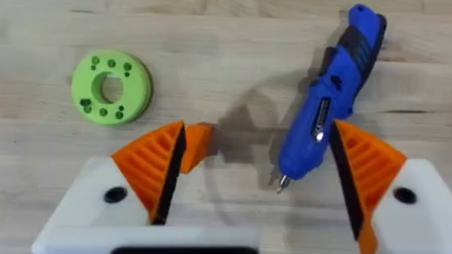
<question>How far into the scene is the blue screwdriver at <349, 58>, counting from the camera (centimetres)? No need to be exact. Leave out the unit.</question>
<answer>32</answer>
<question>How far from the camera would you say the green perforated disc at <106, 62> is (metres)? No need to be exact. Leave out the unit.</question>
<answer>0.35</answer>
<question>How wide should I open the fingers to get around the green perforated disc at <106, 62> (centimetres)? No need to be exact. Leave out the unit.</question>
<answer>9</answer>
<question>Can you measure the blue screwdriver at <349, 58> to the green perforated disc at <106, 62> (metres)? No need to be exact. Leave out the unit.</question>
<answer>0.27</answer>
